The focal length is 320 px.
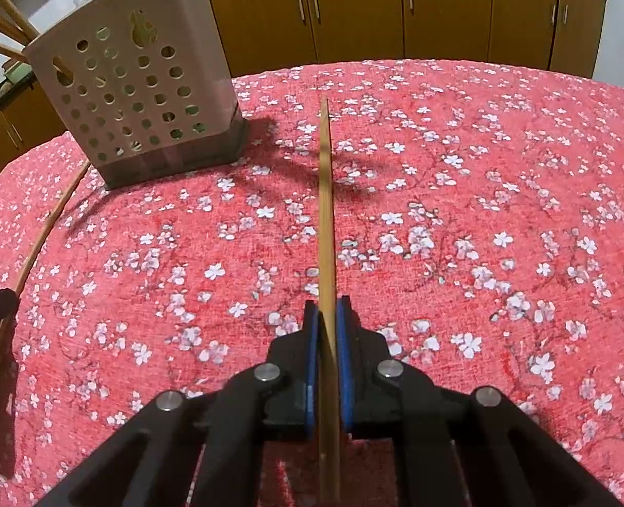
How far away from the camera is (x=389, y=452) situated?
95 mm

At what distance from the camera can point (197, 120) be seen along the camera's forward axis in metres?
0.182

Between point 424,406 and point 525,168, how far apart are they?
0.568 feet

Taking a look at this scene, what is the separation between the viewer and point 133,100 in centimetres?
16.2

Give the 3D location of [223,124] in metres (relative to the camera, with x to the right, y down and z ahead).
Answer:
(-0.059, -0.083, 0.189)

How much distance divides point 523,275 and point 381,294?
0.068 meters

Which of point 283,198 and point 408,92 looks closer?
point 283,198

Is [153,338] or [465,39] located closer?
[153,338]

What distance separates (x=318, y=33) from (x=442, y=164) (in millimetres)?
1191

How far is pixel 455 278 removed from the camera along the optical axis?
0.428ft

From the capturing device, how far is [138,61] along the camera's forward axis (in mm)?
140

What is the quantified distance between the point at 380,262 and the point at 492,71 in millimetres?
273

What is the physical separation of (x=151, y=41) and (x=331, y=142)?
134 millimetres

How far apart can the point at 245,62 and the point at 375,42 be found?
546 millimetres

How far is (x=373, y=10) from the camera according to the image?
951 millimetres

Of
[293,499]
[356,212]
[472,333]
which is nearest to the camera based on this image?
[293,499]

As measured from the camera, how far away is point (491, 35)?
97.5 centimetres

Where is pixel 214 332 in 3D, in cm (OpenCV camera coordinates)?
(-4.3, 3.5, 13.4)

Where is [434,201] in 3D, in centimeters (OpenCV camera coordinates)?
(6.5, -2.7, 15.9)

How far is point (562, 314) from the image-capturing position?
10.7 centimetres

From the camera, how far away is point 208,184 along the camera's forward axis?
197 mm

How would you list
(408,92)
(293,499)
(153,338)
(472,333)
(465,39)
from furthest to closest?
1. (465,39)
2. (408,92)
3. (153,338)
4. (472,333)
5. (293,499)

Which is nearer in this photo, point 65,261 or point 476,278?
point 476,278
